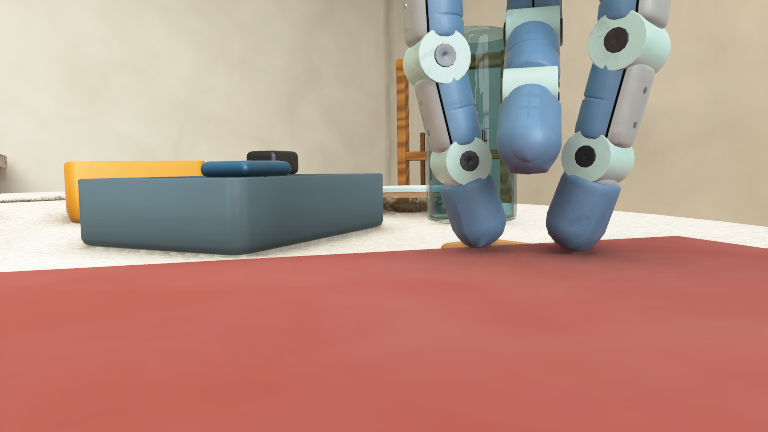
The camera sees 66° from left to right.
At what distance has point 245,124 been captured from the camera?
3474 millimetres

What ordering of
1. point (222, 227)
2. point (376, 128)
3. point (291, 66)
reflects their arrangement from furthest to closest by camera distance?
point (376, 128)
point (291, 66)
point (222, 227)

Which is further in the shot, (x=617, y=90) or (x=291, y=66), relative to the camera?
(x=291, y=66)

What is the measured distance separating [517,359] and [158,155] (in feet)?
11.239

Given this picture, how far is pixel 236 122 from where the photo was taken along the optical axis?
3.448 meters

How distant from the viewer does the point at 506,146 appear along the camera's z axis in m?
0.166

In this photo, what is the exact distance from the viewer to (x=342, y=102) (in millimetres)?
3772

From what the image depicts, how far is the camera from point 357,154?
384.8cm

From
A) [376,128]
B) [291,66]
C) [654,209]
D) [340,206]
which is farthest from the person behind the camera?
[376,128]

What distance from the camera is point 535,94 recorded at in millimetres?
171

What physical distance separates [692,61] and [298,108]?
7.346 ft

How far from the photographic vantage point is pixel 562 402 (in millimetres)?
68

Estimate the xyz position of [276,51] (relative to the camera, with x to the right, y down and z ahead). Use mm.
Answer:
(-645, -987, 3538)

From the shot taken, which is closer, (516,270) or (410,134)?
(516,270)

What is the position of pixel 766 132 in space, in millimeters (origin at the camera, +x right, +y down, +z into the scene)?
(1222, -267, 1884)

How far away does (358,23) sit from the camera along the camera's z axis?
3.792 m

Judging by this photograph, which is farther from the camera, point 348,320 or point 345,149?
point 345,149

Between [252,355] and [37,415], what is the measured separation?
1.12 inches

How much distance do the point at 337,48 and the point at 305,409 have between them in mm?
3832

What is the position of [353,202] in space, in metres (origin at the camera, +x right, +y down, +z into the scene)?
(-0.023, -0.010, 0.448)

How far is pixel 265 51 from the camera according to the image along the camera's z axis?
3506 mm

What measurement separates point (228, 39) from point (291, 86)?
0.449m

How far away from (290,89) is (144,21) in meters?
0.878
